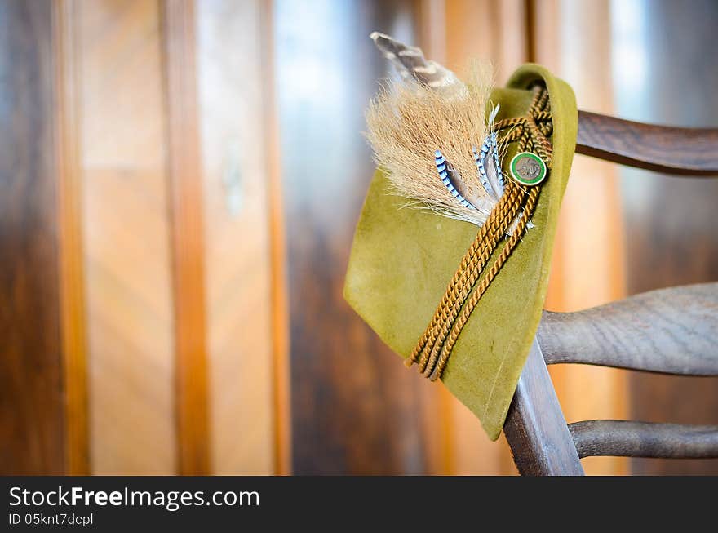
- Looking at the picture, what's the actual width of the twisted gold cord in cm?
= 2.4
- How long is it, the long feather located at (436, 135) in cm?
= 14.7
- Could you estimate how far the long feather located at (436, 135) is from the camera in cm?
= 57.3
